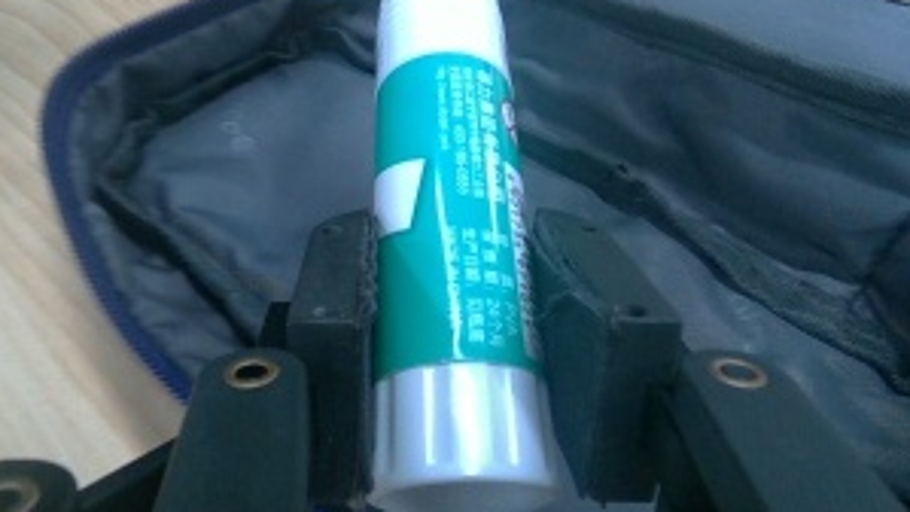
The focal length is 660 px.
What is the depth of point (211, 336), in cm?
15.1
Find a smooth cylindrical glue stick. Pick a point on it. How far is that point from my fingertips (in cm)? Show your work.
Where the fingertips would meet: pixel (449, 266), depth ≈ 11.2 cm
Smooth cylindrical glue stick: pixel (464, 458), depth ≈ 7.2 cm
Ahead = object depth − fingertip depth = 7.2 − 11.2 = -4.0 cm
Right of the fingertips ≈ -0.2 cm
Down from the fingertips ≈ 1.9 cm
Total distance = √(ahead² + right² + down²) = √((-4.0)² + (-0.2)² + 1.9²) = 4.4 cm
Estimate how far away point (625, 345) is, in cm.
7.1
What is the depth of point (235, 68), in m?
0.211
